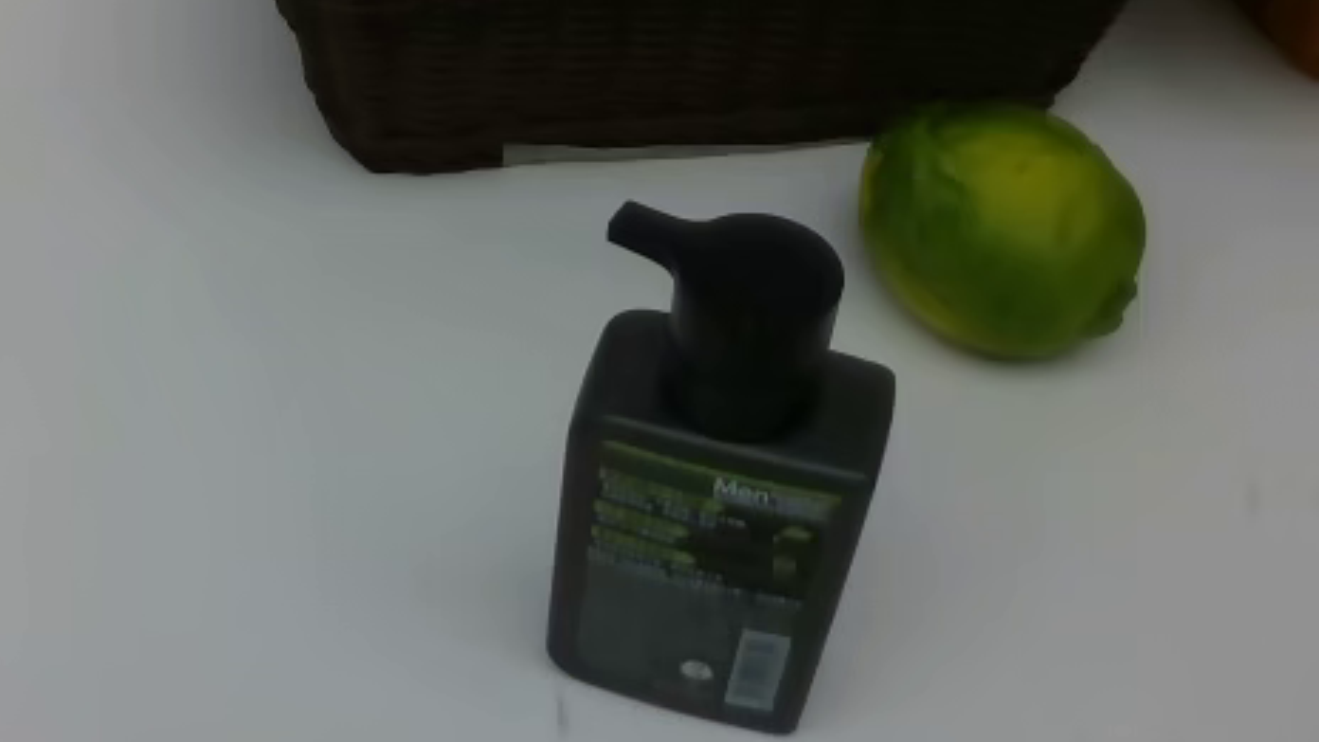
If you subtract the horizontal image position of the dark bottle located at (729, 442) from that of the green citrus, measured from the left edge, is the result positive?
yes
If the camera turned away from the green citrus by mistake, from which edge of the view would the green citrus leave, left or right?
right
